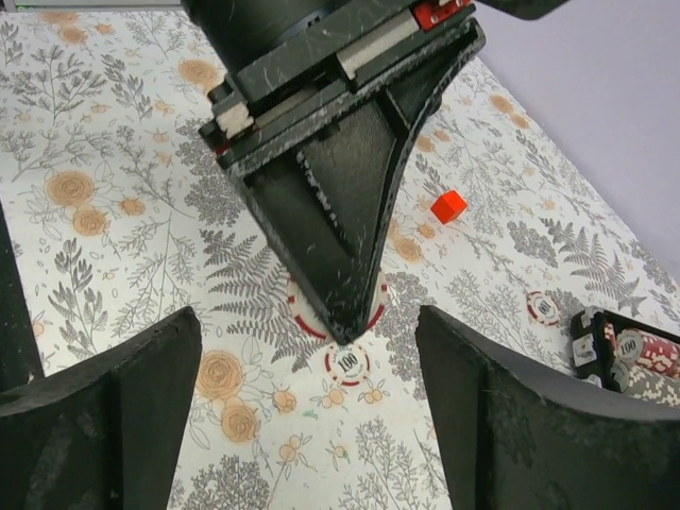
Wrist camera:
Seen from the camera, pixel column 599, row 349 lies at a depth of 45.9 cm.
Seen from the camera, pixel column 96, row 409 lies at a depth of 7.5 cm.
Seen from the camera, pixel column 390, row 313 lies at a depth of 44.2 cm.
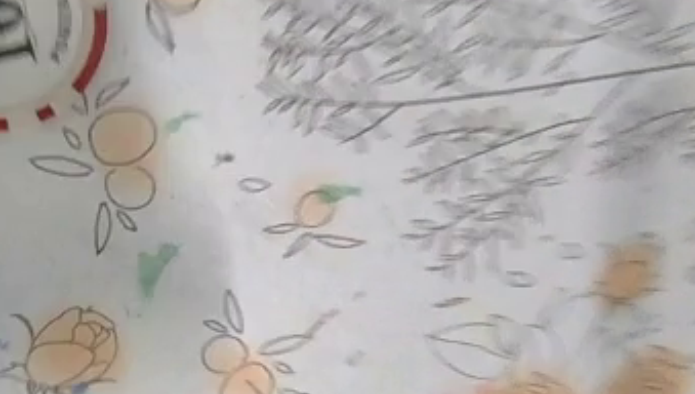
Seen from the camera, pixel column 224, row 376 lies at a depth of 18.9 cm.
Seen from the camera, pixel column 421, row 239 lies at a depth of 20.2 cm.
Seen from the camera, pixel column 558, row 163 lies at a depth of 21.2 cm.
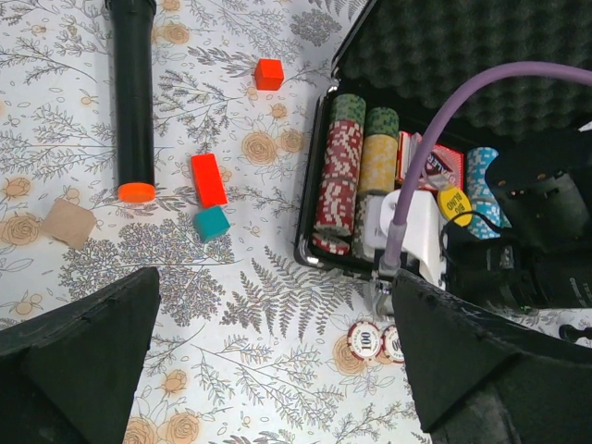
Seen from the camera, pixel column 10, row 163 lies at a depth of 34.3 cm.
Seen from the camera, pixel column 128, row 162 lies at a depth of 35.2 cm.
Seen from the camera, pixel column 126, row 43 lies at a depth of 37.8 cm.
